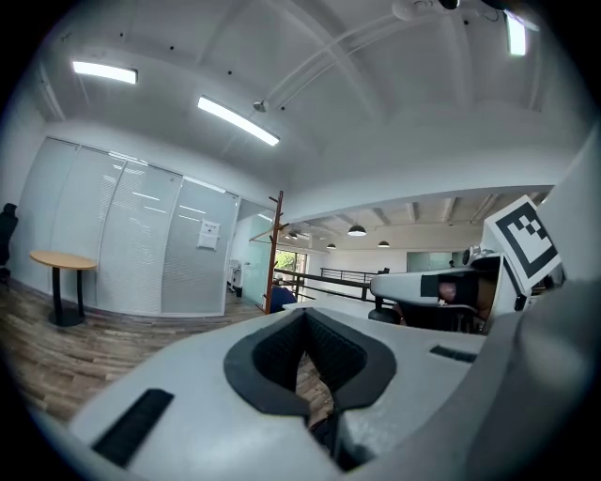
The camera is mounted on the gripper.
Please report the distance between the lens and the spot at (186, 269). Report lengths in feet.
6.6 feet or so.
How far would I have to move to get from the spot at (327, 167) to the spot at (343, 147) in a straight line, in feet?
About 1.7 feet, straight-line.
What distance is the spot at (327, 167) from the camera at, in feet?
It's 9.1 feet away.
Say the depth of the spot at (178, 231). Report lengths in feet.
I'd say 6.3 feet.
Which of the spot at (253, 285) and the spot at (343, 147) is at the front, depth-wise?
The spot at (343, 147), it seems.
which is deeper the spot at (333, 203) or the spot at (229, 288)
I think the spot at (229, 288).
